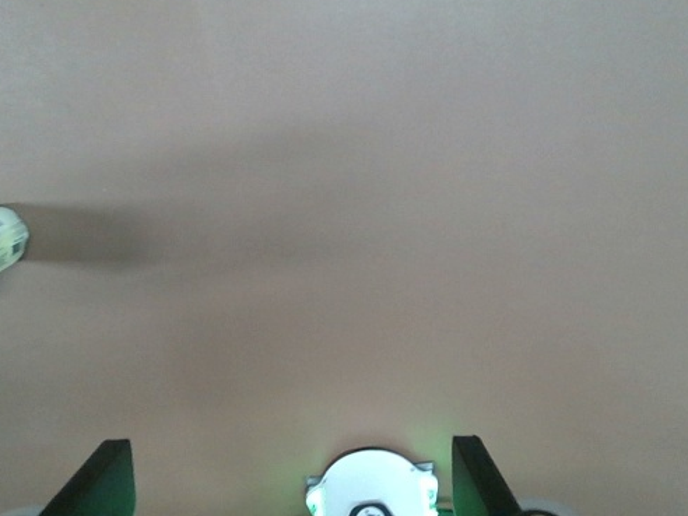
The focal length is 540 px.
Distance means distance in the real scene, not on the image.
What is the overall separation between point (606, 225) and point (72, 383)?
71.0 centimetres

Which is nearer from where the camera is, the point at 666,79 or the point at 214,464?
the point at 666,79

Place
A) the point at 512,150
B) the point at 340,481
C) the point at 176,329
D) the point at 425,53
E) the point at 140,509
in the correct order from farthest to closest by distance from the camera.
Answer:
the point at 140,509 → the point at 340,481 → the point at 176,329 → the point at 512,150 → the point at 425,53

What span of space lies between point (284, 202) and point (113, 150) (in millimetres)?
201

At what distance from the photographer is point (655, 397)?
29.07 inches

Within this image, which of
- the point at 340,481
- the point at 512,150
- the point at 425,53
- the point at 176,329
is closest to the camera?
the point at 425,53

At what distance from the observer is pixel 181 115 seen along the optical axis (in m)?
0.59

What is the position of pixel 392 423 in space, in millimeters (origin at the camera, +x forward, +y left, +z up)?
(745, -66, -226)

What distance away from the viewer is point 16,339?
68.8cm

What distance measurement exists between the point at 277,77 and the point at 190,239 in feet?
0.71

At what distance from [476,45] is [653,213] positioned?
0.957 feet

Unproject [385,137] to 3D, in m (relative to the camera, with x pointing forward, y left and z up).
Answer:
(0.602, -0.046, 0.134)

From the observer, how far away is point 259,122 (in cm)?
59.3

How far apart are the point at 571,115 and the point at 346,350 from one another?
38.5cm

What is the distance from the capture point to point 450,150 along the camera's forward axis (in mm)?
609

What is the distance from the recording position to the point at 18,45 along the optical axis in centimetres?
55.7

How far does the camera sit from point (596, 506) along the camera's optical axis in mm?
809

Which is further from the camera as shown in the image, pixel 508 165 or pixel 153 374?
pixel 153 374

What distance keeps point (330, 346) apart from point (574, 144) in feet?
1.23

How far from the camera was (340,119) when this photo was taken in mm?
593

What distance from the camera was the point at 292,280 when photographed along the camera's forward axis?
26.13 inches

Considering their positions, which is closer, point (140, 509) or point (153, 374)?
point (153, 374)

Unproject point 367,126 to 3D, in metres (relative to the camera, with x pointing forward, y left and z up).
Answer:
(0.597, -0.025, 0.145)
